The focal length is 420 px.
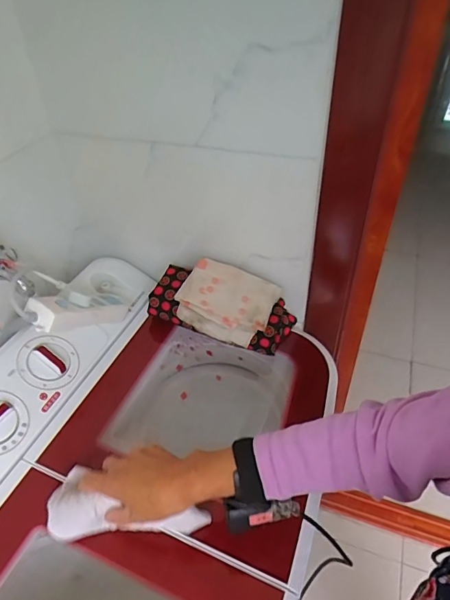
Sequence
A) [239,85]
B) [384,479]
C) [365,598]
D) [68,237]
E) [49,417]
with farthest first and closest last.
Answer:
[365,598] → [68,237] → [49,417] → [239,85] → [384,479]

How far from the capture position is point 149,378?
2.158ft

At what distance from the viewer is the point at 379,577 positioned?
1.186m

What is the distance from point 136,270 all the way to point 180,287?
14.1cm

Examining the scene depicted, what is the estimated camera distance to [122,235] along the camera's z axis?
2.454 ft

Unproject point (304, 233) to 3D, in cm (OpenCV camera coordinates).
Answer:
(11.7, -9.9, 62.5)

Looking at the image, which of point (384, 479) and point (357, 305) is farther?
point (357, 305)

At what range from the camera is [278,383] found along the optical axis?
28.02 inches

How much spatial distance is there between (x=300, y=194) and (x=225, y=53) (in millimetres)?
199

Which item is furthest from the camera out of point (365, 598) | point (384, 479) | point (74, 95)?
point (365, 598)

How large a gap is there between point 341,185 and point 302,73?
0.567 metres

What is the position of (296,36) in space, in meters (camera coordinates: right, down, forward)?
(0.077, -0.283, 0.456)

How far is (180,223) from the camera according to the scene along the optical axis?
69.4 centimetres

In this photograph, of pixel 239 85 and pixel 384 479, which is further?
pixel 239 85

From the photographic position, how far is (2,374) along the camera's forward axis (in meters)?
0.580

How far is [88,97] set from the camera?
64.9 cm

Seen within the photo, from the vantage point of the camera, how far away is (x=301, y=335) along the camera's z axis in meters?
0.725

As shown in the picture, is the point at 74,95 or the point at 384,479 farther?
the point at 74,95

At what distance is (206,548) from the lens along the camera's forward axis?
1.566ft

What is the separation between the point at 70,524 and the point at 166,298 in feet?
1.110

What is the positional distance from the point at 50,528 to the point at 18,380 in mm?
212

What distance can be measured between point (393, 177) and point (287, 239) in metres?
0.169

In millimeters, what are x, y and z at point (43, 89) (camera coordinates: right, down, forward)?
(-279, -323, 653)
